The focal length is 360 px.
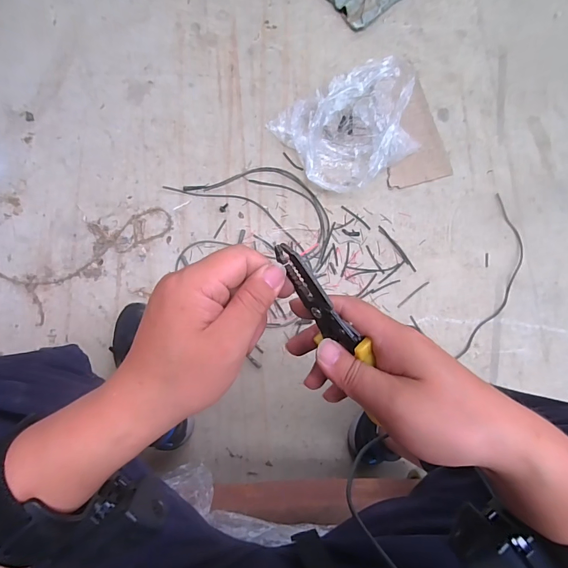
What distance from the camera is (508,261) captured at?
0.83m

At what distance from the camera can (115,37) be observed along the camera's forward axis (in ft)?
2.61

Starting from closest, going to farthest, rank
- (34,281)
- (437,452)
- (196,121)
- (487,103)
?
(437,452) < (34,281) < (196,121) < (487,103)

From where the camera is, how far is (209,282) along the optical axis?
19.7 centimetres

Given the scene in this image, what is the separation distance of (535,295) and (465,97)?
50.9 cm

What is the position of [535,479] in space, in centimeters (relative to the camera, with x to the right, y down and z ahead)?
(13.1, 10.2, 18.6)

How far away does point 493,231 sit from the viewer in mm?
839

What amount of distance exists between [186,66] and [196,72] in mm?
27

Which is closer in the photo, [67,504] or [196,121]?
[67,504]

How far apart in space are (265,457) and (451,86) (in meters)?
0.96

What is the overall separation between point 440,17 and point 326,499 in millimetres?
1107

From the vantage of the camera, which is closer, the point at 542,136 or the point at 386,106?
the point at 386,106

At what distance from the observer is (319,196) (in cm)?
80.1

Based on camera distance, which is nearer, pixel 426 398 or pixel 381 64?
pixel 426 398

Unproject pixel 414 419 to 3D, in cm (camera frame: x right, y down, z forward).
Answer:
(6.9, 7.2, 18.9)

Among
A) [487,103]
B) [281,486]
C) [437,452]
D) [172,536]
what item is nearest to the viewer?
[437,452]

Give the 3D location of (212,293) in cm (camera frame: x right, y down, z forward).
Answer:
(-4.0, 0.5, 19.8)

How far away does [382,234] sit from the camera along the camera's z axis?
2.630 feet

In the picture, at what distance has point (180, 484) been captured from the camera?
55.5 cm

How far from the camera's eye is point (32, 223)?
73.0cm

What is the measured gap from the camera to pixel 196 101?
2.617 ft

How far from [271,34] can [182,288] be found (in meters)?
0.88

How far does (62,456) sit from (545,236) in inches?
40.07
